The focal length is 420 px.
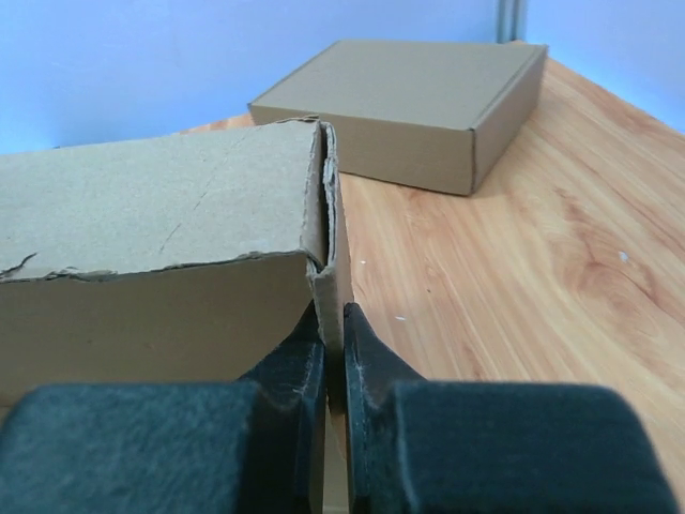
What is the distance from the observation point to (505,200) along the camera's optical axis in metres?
0.35

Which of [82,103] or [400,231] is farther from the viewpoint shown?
[82,103]

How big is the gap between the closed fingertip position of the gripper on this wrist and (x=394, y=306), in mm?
157

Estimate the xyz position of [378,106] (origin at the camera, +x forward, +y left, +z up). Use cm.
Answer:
(38.8, -3.6, 13.8)

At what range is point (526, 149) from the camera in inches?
15.80

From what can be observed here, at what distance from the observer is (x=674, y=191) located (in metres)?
0.32

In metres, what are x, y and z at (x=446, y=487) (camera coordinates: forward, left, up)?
(0.029, -0.008, -0.016)

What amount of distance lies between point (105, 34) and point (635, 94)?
0.65 meters

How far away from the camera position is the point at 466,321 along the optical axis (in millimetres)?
277

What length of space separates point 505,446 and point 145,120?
71.7cm

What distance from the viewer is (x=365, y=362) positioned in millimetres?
90

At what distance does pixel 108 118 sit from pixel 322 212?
0.66m

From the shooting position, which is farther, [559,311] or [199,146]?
[559,311]

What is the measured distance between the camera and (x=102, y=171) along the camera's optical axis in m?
0.12

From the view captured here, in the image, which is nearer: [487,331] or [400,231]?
[487,331]

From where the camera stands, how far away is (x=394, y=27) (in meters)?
0.61

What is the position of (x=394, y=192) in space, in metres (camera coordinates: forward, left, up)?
(0.395, -0.052, 0.059)

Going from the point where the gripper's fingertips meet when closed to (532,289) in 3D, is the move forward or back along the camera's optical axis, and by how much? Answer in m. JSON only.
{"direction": "forward", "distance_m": 0.135}

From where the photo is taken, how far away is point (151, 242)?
0.10 metres

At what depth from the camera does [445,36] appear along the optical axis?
630 millimetres

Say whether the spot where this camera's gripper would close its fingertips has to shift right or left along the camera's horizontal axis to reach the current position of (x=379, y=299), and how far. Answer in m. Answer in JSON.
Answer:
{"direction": "right", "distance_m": 0.036}

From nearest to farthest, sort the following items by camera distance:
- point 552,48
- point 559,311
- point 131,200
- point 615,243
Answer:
point 131,200
point 559,311
point 615,243
point 552,48

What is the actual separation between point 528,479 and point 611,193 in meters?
0.38

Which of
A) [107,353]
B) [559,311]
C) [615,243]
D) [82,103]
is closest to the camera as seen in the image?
[107,353]

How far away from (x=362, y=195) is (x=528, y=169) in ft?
0.51

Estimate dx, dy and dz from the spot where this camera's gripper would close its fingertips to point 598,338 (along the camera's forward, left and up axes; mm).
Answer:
(100, -163, -31)

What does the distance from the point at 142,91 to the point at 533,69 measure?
52.8cm
